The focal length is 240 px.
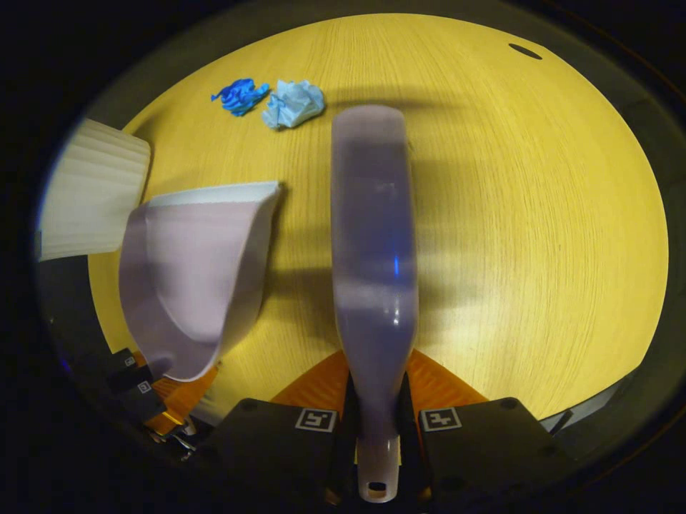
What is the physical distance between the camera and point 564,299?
110mm

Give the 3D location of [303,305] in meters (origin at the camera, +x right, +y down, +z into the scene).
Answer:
(-0.029, 0.038, 0.157)

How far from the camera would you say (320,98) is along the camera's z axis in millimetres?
138

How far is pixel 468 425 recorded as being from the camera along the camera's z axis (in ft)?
0.156

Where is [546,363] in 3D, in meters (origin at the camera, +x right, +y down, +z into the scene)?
(0.169, 0.104, 0.114)

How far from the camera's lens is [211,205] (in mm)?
168

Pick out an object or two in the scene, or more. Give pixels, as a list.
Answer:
- lilac plastic broom [371, 243]

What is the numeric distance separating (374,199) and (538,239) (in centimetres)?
12.4

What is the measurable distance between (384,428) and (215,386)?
0.215 metres

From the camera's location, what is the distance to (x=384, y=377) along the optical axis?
87mm

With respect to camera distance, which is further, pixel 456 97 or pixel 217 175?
pixel 217 175

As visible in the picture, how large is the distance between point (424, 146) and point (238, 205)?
0.473 ft

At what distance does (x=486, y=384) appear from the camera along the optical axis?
0.128 m

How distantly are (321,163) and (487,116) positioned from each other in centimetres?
13.6

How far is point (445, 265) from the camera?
0.431ft

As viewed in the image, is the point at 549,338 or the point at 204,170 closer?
the point at 549,338

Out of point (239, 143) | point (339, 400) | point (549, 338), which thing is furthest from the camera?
point (239, 143)

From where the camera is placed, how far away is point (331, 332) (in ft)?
0.502
